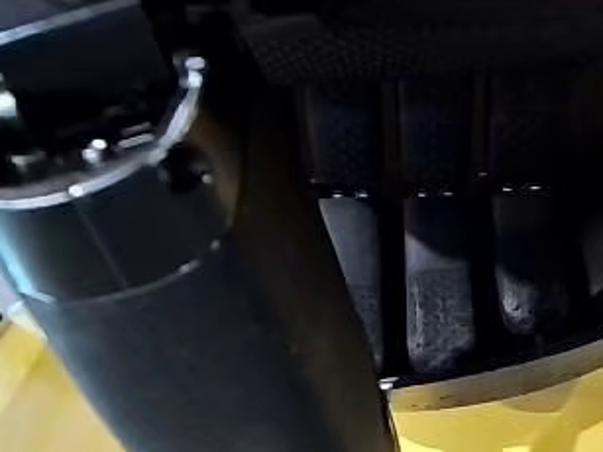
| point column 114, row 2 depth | 0.055 m |
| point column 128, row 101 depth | 0.058 m |
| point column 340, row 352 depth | 0.069 m |
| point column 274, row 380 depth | 0.063 m |
